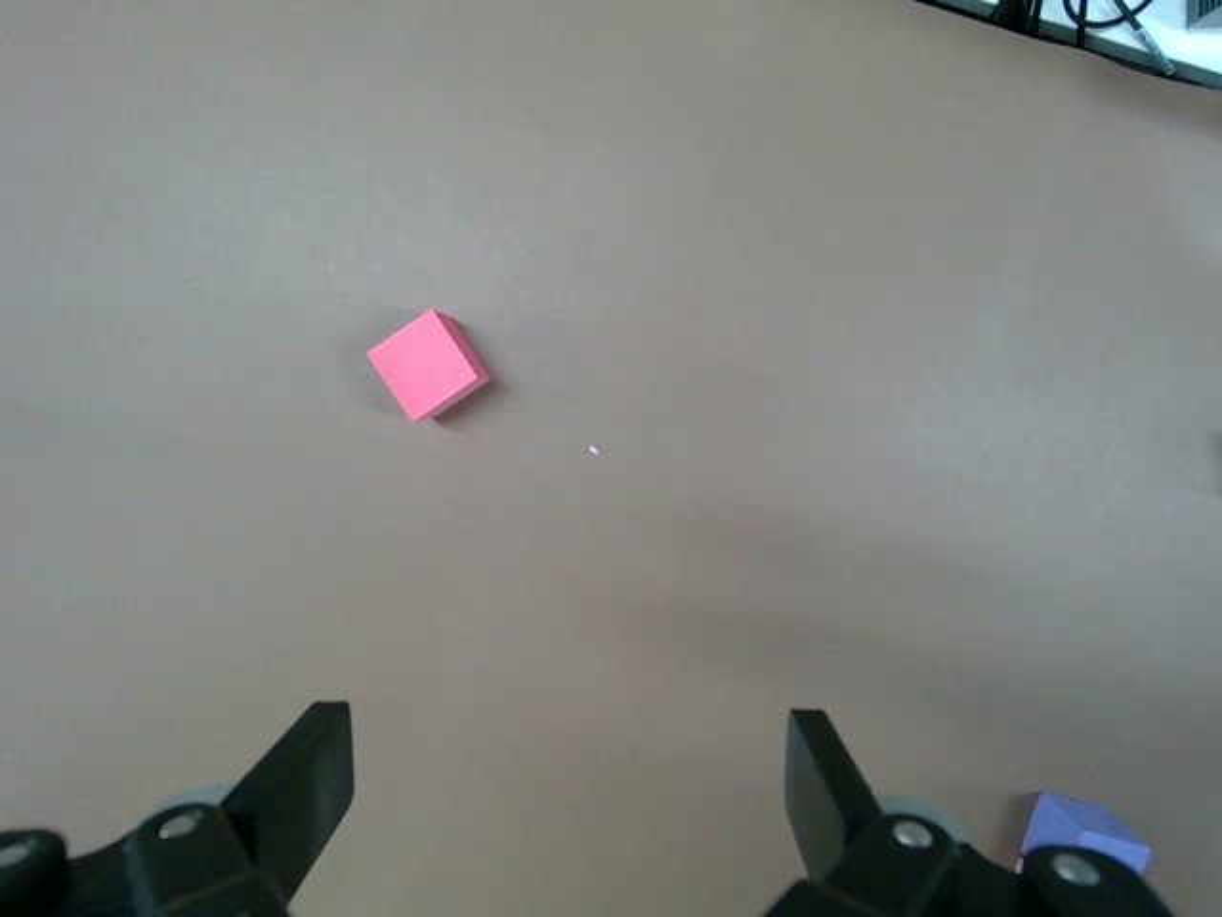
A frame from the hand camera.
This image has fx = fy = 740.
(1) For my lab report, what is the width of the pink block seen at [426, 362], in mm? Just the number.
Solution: 67
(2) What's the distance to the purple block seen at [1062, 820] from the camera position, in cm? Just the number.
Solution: 61.9
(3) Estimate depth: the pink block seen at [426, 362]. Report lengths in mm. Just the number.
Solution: 552
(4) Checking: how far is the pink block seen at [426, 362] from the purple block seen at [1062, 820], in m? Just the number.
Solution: 0.644
